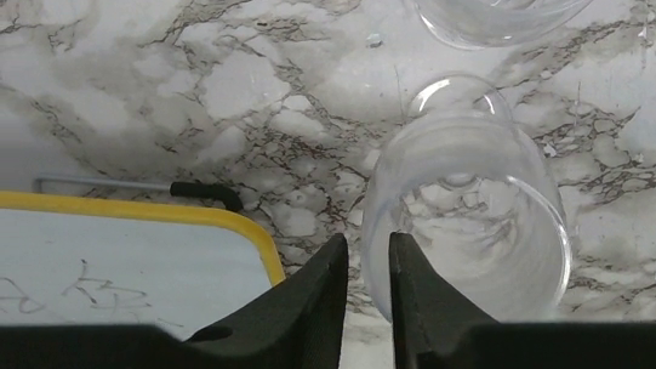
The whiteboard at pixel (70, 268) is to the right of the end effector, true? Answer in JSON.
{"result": false}
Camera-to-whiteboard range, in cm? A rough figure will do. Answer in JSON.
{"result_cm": 22}
